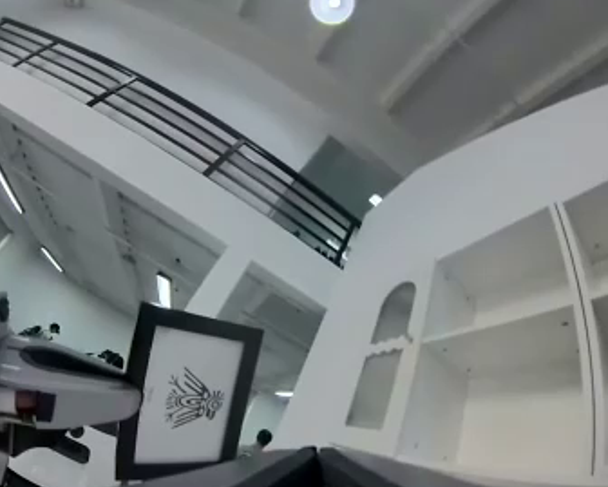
Operator: For this image, determine the depth of the surface at (375,229).
Robot: 2.59 m.
Operator: Would the surface at (567,306) be farther from the viewpoint than the surface at (178,252)? True or false?
Robot: False.
Operator: what depth is the surface at (435,384) at
Robot: 0.61 m.
Operator: Please report the distance between the lens and the surface at (167,449).
Robot: 0.17 m.
Operator: which is deeper the surface at (109,167) or the surface at (176,370)
Robot: The surface at (109,167).
